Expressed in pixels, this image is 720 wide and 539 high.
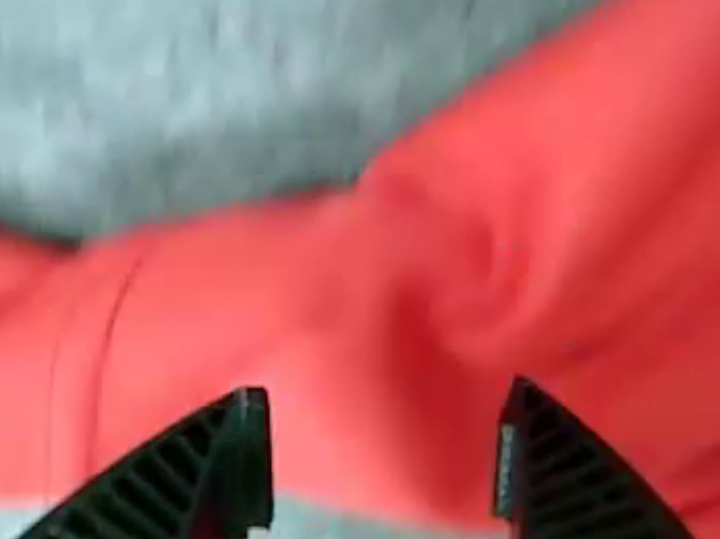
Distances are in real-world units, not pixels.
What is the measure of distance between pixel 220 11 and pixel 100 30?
18mm

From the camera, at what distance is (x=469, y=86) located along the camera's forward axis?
0.149 m

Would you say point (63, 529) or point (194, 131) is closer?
point (63, 529)

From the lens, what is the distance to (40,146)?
0.149m

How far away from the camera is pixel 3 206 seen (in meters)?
0.157

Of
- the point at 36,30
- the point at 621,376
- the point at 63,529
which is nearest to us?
the point at 63,529

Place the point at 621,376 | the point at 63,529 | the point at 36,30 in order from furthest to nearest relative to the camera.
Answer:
1. the point at 621,376
2. the point at 36,30
3. the point at 63,529

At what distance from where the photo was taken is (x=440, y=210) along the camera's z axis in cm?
15.6

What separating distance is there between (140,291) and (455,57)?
65 millimetres

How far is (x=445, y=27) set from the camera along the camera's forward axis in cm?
14.2

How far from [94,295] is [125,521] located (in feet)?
0.222

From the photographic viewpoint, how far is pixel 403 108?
15.0 centimetres

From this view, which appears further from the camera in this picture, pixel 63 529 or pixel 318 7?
pixel 318 7

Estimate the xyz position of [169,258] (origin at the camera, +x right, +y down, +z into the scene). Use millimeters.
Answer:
(-33, -2, 160)

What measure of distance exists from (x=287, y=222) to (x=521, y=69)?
0.045 meters

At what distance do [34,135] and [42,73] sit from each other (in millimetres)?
11

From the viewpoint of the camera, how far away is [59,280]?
162 millimetres

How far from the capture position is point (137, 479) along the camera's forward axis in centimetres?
10.6

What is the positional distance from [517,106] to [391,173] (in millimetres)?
23

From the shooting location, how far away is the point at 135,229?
16.1 cm

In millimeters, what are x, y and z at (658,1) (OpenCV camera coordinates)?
(43, -39, 140)

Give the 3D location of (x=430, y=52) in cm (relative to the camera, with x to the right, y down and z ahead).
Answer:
(1.1, -3.3, 14.4)

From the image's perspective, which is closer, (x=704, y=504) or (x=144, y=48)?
(x=144, y=48)
